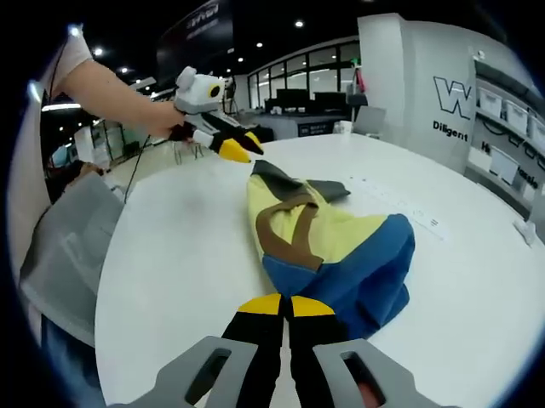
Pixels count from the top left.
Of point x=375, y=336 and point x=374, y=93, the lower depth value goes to point x=375, y=336.
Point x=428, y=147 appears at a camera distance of 1.7 m.
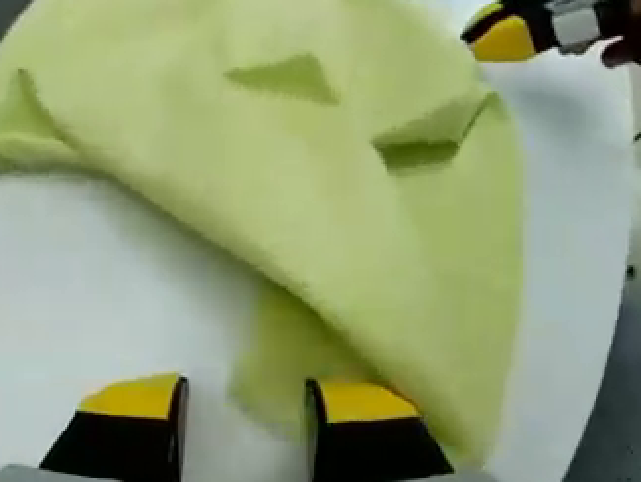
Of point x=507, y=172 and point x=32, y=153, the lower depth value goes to point x=32, y=153.
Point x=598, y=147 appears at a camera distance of 0.3 m.
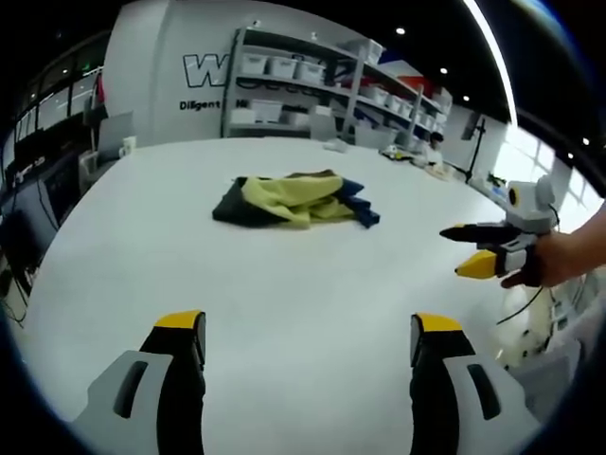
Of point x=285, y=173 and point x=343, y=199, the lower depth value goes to point x=343, y=199.
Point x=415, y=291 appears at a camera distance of 0.3 m.
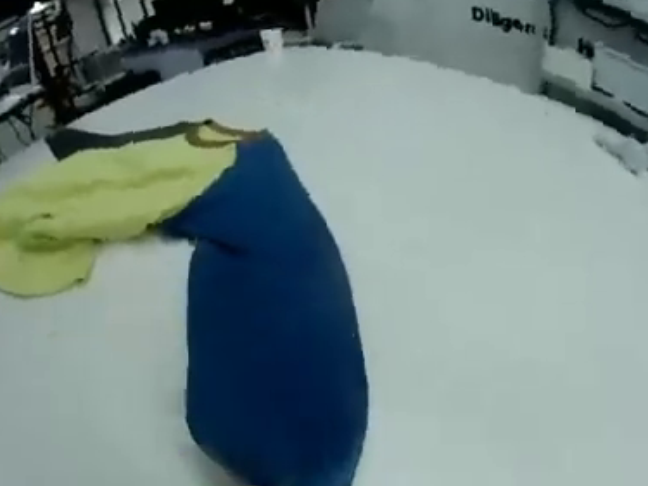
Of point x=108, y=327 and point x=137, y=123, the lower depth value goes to point x=108, y=327.
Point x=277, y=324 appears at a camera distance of 0.2 m.
